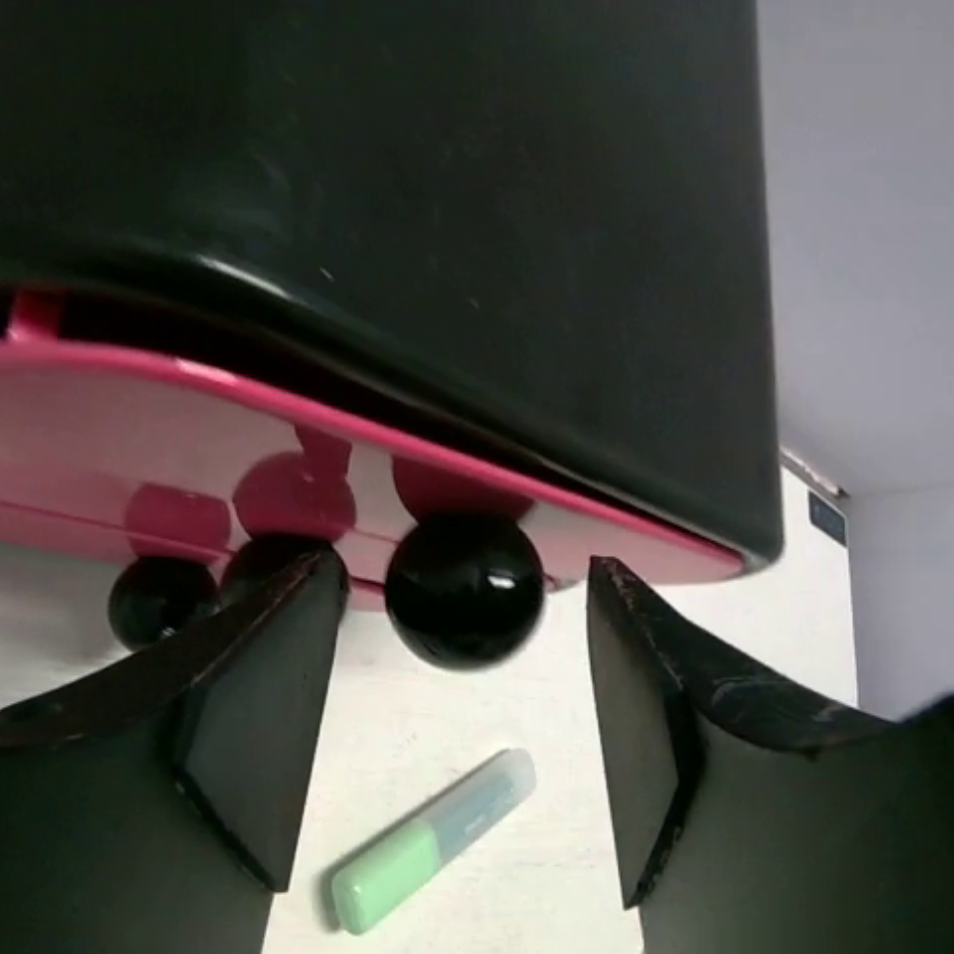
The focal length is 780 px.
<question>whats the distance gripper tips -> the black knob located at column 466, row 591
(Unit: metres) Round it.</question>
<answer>0.01 metres.</answer>
